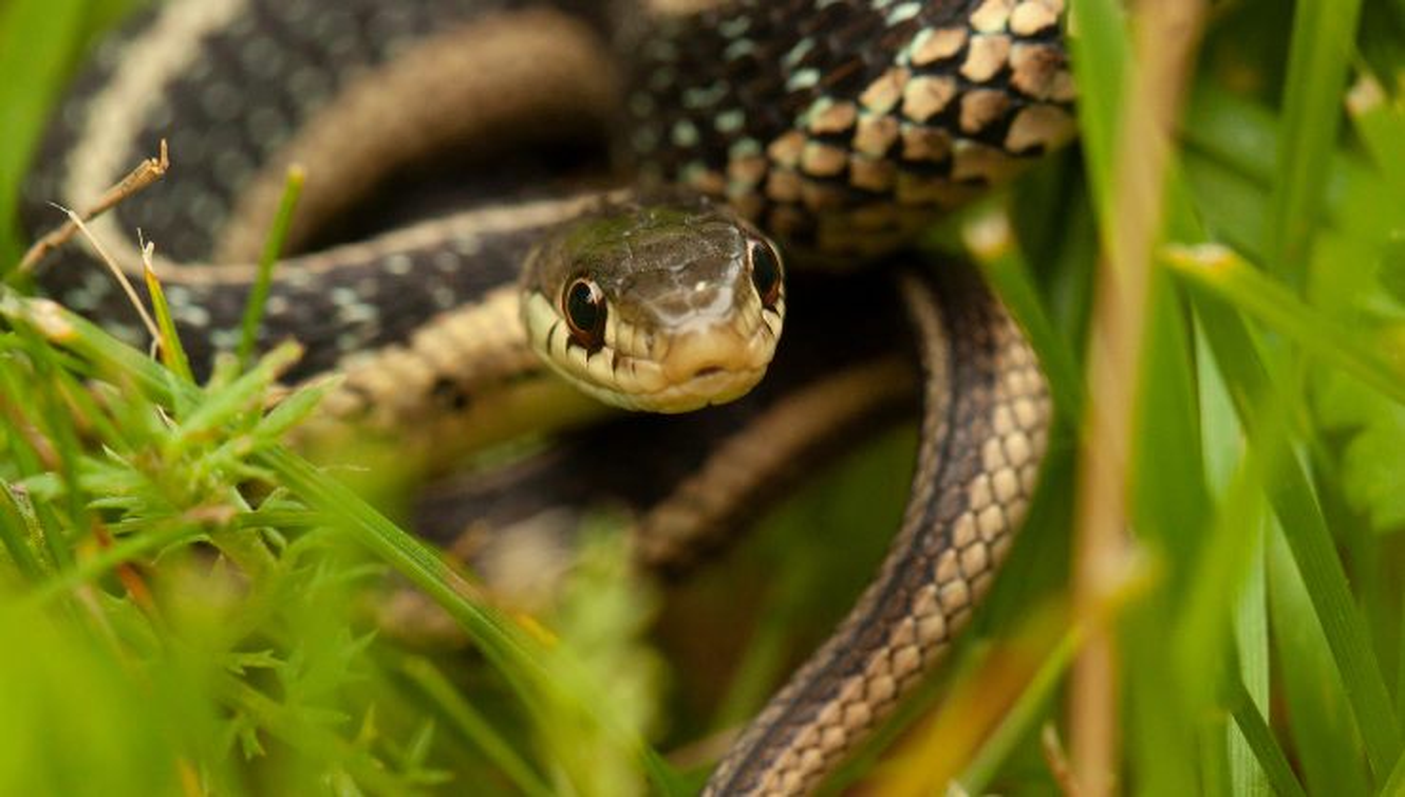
How long is the brown stick near (97, 207) in reality?
Answer: 1.2 cm
Estimate the camera's range to the brown stick near (97, 207).
Answer: 15.0 cm
